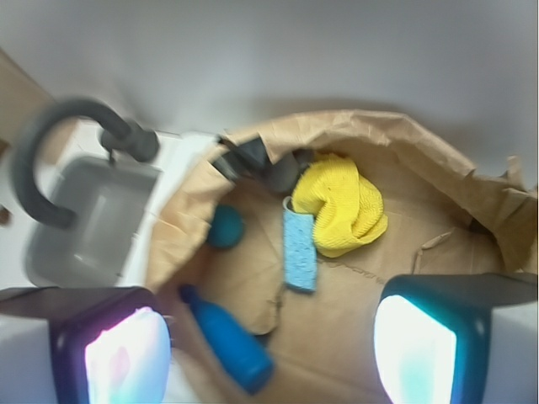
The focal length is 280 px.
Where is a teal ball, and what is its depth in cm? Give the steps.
Pixel: (226, 225)
Opposite edges: (220, 248), (234, 207)
Apparent size = sqrt((234 - 220)**2 + (248 - 207)**2) = 43 px
True size ~ 4.0 cm
Distance from the camera = focal length * true size / apparent size = 280 * 4.0 / 43 = 26.0 cm
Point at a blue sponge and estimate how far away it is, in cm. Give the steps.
Pixel: (301, 249)
Opposite edges: (298, 214), (301, 291)
Apparent size = sqrt((301 - 298)**2 + (291 - 214)**2) = 77 px
True size ~ 6.6 cm
Distance from the camera = focal length * true size / apparent size = 280 * 6.6 / 77 = 24.0 cm
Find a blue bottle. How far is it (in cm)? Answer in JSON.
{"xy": [228, 341], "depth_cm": 21.0}
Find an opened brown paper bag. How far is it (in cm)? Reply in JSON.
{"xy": [438, 161], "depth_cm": 18.3}
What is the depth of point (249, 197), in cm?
28.9
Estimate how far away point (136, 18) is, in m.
0.204
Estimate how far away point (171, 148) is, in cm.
34.2
